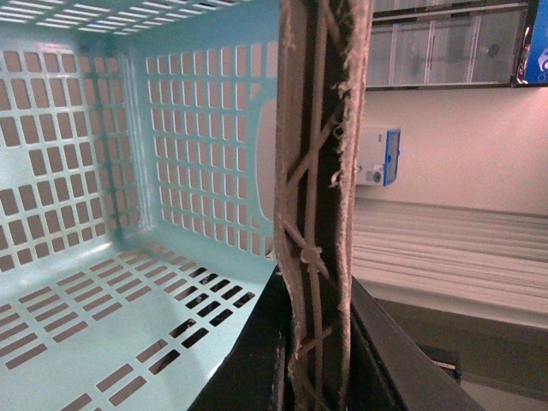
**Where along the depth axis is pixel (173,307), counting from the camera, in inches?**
Pixel (173,307) sits about 11.1 inches away.

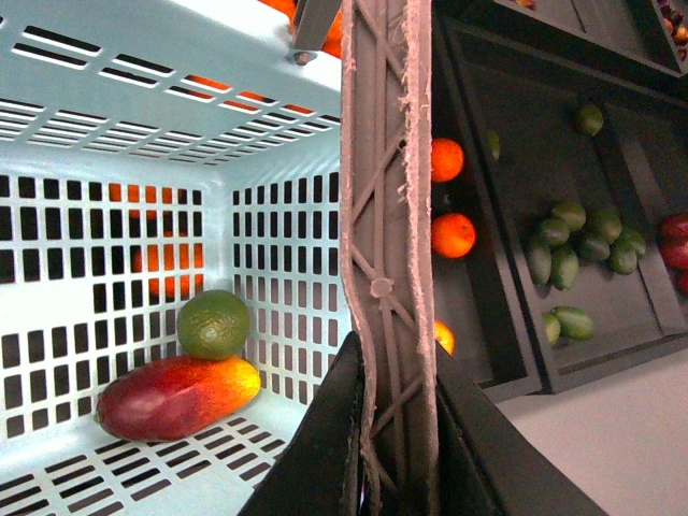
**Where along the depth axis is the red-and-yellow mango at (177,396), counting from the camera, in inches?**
The red-and-yellow mango at (177,396) sits about 11.9 inches away.

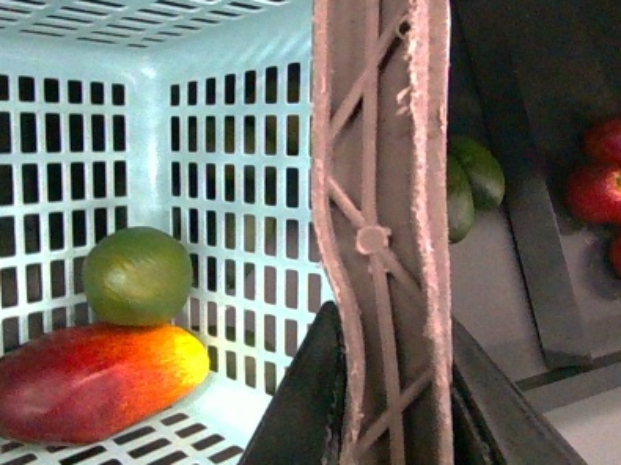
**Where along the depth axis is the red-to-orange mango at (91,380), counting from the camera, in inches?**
The red-to-orange mango at (91,380) sits about 12.4 inches away.

